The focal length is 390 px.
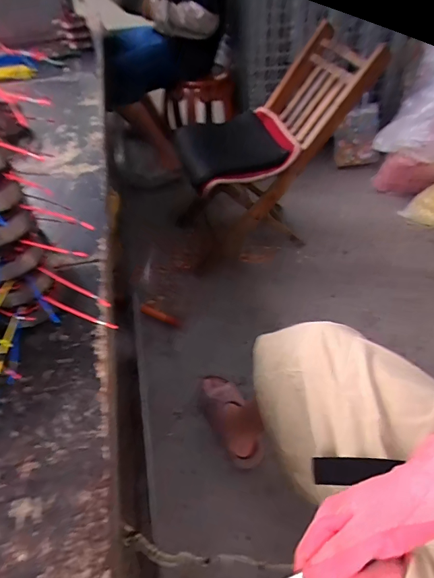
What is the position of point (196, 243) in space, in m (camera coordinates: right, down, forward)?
(-0.072, -0.159, 1.363)

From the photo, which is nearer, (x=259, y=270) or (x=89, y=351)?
(x=89, y=351)

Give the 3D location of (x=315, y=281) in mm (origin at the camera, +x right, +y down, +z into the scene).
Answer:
(325, -26, 1281)

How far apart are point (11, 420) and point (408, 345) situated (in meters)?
1.040

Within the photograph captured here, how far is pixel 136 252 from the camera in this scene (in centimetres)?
140.6

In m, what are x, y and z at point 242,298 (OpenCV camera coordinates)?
(0.078, 0.030, 1.195)

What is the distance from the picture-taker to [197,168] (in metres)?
1.253

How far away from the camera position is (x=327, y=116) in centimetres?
113.4

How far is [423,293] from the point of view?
4.040 ft

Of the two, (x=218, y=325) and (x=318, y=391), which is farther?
(x=218, y=325)

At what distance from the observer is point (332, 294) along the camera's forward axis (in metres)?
1.242

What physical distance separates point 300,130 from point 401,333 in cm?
70.4

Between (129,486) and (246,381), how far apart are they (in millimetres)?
422

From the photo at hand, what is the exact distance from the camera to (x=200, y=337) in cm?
114.3

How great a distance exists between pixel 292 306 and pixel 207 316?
262 mm

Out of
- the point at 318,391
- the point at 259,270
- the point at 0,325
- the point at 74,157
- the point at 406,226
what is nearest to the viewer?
the point at 0,325

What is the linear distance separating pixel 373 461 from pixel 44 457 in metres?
0.371

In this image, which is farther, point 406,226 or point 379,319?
point 406,226

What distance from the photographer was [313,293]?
124.4 cm

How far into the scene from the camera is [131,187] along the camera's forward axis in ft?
5.446

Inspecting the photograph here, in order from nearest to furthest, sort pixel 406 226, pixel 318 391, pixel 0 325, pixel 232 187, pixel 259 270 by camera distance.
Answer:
pixel 0 325 < pixel 318 391 < pixel 232 187 < pixel 259 270 < pixel 406 226

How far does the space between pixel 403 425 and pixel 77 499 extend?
0.383 meters

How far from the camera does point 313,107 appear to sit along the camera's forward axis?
1.165 m
